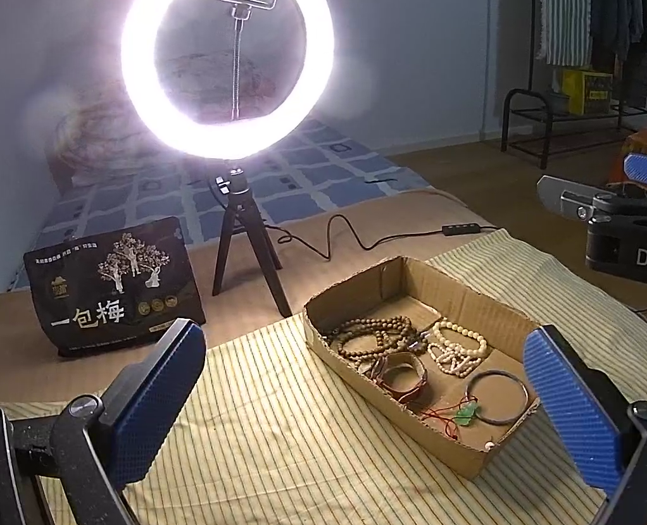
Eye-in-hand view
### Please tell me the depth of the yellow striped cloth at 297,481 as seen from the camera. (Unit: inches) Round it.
13 in

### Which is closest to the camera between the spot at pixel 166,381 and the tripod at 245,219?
the spot at pixel 166,381

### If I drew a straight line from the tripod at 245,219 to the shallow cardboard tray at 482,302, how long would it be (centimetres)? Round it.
31 cm

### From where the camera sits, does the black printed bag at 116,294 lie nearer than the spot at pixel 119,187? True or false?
true

